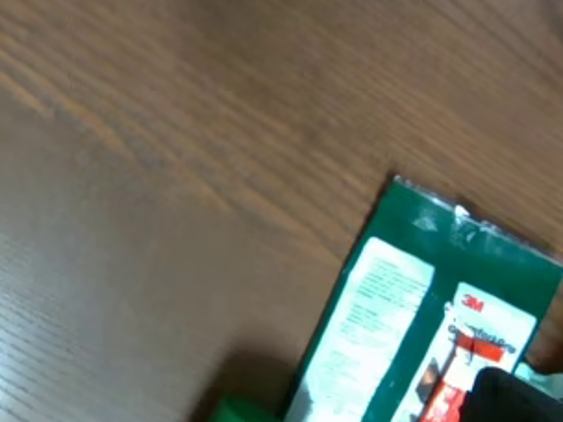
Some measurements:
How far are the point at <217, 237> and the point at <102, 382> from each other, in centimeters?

12.0 cm.

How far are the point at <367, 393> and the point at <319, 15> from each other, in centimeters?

25.6 cm.

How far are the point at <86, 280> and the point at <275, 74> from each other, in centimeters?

18.4 cm.

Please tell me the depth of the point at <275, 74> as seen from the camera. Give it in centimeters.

40.6 cm.

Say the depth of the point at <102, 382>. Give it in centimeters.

38.0 cm.

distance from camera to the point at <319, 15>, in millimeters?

413 mm.

